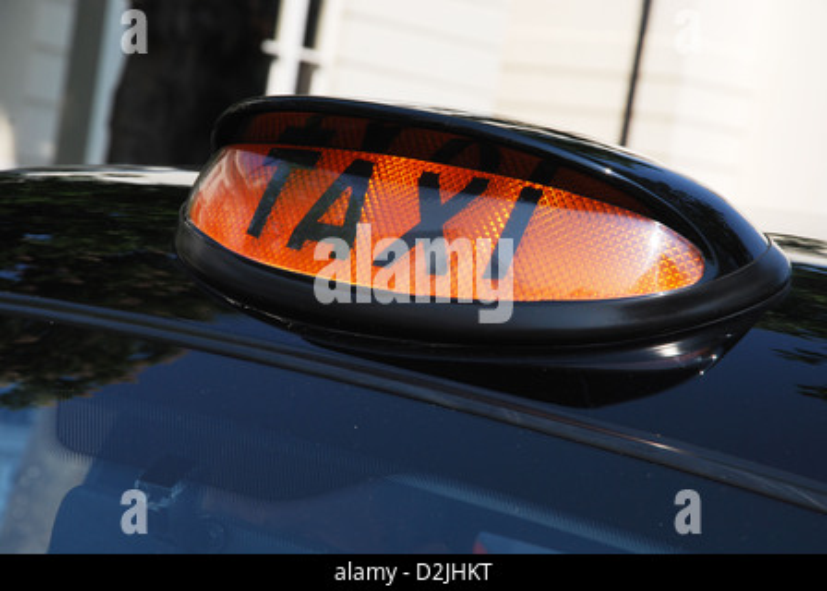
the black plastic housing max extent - 378 millimeters.
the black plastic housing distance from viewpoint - 988 millimeters.
